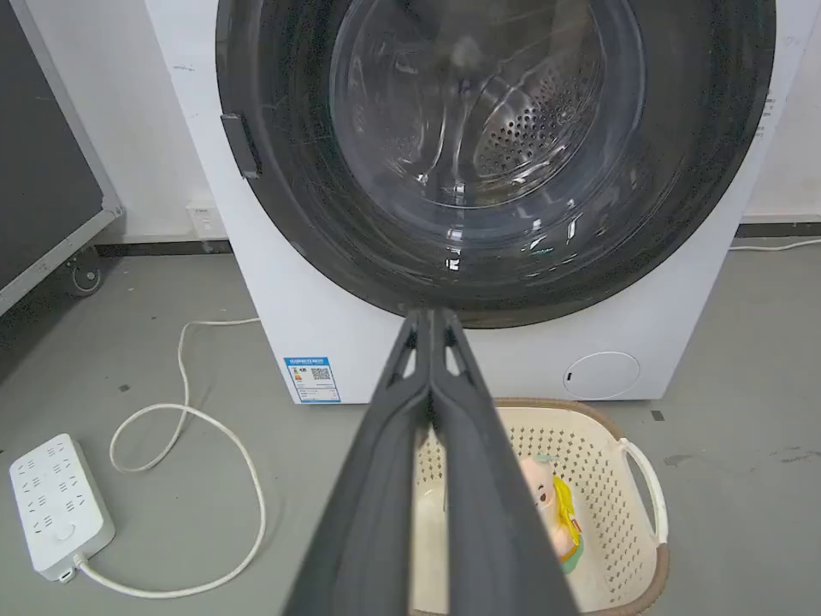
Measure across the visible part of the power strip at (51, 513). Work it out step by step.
Real size ≈ 10.8 cm
Opposite edges: (22, 526), (98, 493)
Size in pixels = √((98 - 22)² + (526 - 493)²) = 83 px
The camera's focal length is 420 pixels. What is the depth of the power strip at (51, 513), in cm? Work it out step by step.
Distance from the camera = focal length × real size / size in pixels = 420 × 10.8 / 83 = 54.7 cm
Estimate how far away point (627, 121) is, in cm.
42.6
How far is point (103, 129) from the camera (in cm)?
97.6
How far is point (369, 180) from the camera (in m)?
0.476
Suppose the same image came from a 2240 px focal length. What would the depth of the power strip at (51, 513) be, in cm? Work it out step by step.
Distance from the camera = focal length × real size / size in pixels = 2240 × 10.8 / 83 = 291.5 cm
